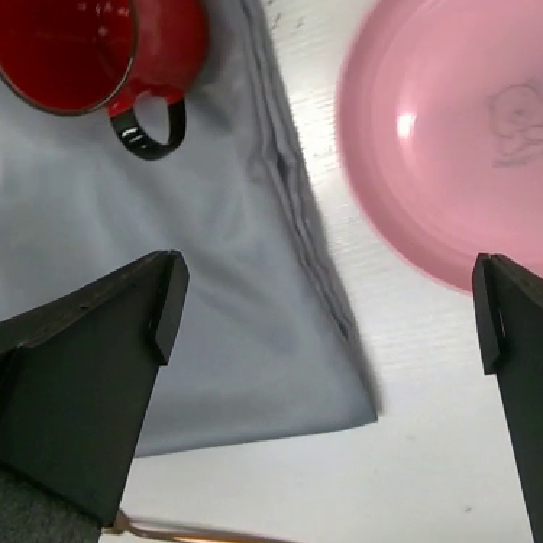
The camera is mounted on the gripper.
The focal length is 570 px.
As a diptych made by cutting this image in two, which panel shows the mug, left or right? Left.
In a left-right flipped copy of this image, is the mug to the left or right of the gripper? Right.
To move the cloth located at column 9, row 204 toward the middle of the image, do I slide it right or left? Right.
